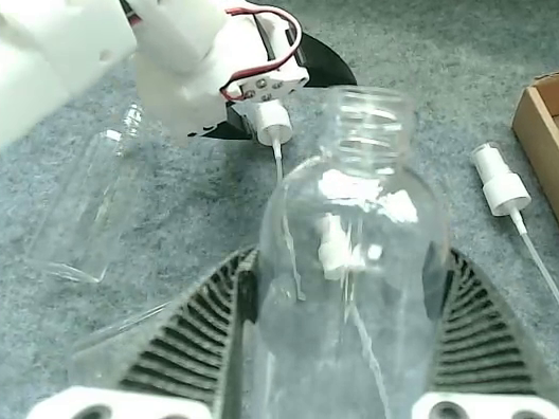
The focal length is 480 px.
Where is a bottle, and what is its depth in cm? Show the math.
Location: (74, 247)
Edge pixels: (59, 276), (141, 116)
Apparent size = √((141 - 59)² + (276 - 116)²) = 180 px
Physical size ≈ 11.6 cm
Depth = focal length · physical size / apparent size = 480 · 11.6 / 180 = 30.9 cm
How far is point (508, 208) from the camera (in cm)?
27.5
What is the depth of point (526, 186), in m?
0.29
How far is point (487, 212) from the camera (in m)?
0.29
